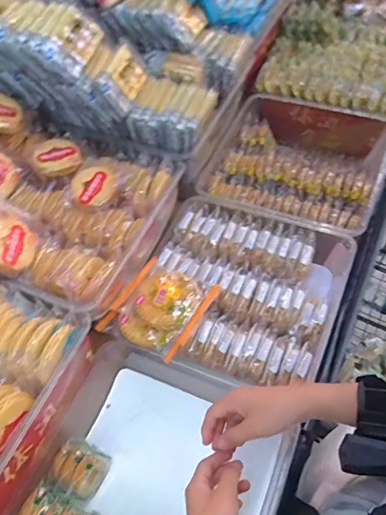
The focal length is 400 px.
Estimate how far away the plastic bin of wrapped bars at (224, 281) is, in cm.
64.3
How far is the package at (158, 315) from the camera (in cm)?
60.5
